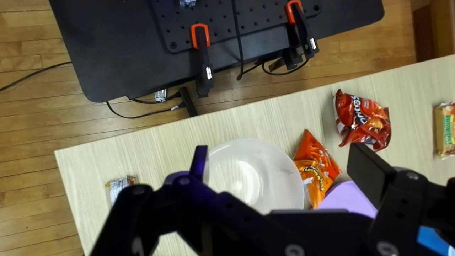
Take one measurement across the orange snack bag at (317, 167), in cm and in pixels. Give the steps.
Physical size ≈ 11.8 cm
Opposite edges: (303, 133), (327, 190)
Apparent size = √((327 − 303)² + (190 − 133)²) = 62 px
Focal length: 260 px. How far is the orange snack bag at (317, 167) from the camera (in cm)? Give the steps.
Distance = focal length × physical size ÷ apparent size = 260 × 11.8 ÷ 62 = 49.5 cm
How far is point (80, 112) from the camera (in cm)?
109.1
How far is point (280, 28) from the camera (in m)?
0.488
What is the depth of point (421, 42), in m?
1.432
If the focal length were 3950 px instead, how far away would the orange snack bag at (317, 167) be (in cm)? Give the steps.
Distance = focal length × physical size ÷ apparent size = 3950 × 11.8 ÷ 62 = 751.8 cm
